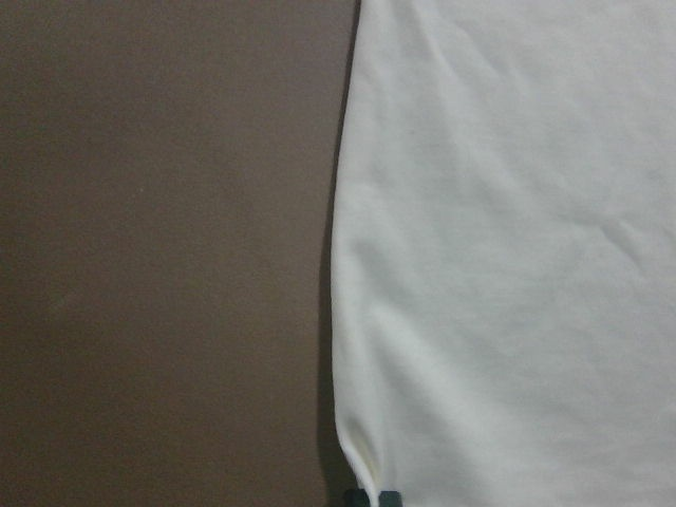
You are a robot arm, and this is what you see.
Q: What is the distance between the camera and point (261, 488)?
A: 6 inches
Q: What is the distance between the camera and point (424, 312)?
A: 6 inches
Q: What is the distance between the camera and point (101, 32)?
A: 6 inches
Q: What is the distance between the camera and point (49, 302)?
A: 6 inches
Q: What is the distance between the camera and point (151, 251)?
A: 6 inches
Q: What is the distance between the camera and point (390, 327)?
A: 6 inches
